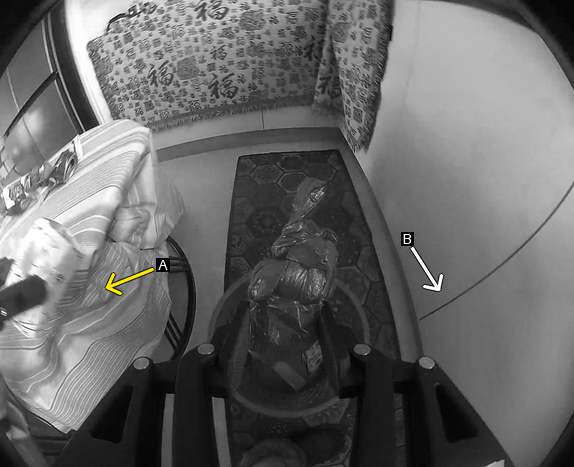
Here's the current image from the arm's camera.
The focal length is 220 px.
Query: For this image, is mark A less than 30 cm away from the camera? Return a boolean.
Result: true
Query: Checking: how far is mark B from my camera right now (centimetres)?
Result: 33.2
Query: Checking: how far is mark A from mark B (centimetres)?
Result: 52.2
